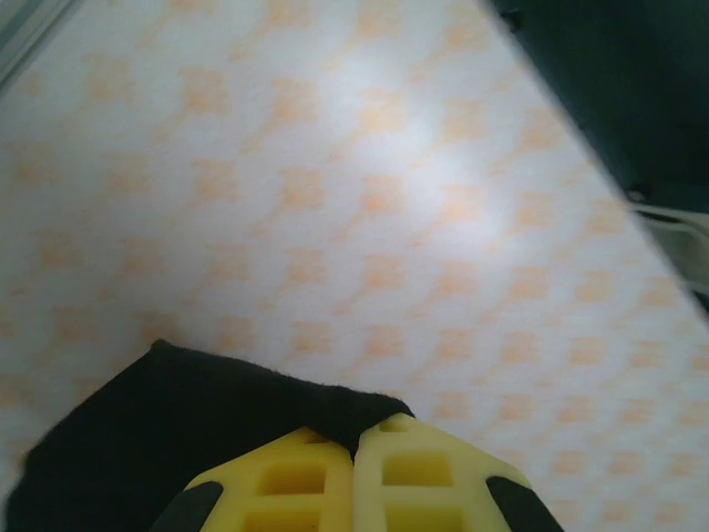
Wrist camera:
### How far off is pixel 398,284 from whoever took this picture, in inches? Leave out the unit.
21.4

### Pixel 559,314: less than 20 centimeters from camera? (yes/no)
no

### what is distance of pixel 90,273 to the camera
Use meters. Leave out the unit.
0.497

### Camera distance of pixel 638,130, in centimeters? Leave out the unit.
145.7

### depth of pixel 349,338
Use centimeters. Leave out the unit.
55.8

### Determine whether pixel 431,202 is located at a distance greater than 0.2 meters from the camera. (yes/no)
yes

